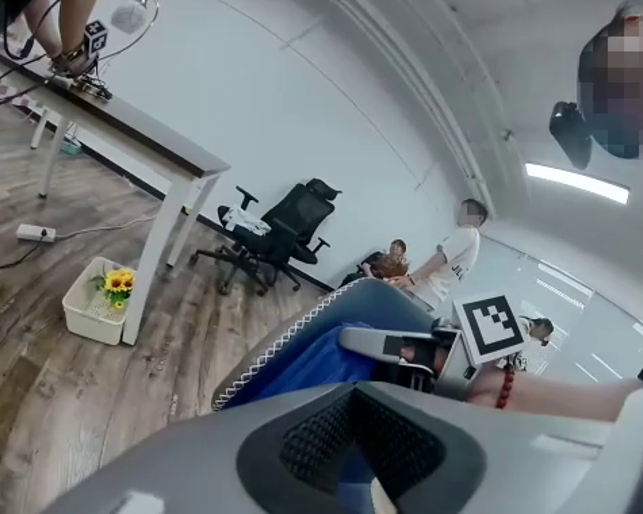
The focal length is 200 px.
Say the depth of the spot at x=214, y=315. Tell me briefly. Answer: About 1.18 m from the camera.
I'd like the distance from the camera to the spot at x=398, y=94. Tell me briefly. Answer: 2.29 m, roughly.
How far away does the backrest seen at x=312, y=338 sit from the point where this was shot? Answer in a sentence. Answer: I'd estimate 0.23 m.
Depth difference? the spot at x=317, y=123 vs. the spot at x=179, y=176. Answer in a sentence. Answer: The spot at x=317, y=123 is farther by 1.70 m.
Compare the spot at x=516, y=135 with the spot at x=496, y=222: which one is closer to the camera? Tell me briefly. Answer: Looks like the spot at x=516, y=135.
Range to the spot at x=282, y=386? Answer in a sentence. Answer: It's 0.19 m away.
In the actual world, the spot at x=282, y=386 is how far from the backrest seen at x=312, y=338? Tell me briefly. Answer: Estimated: 0.06 m.
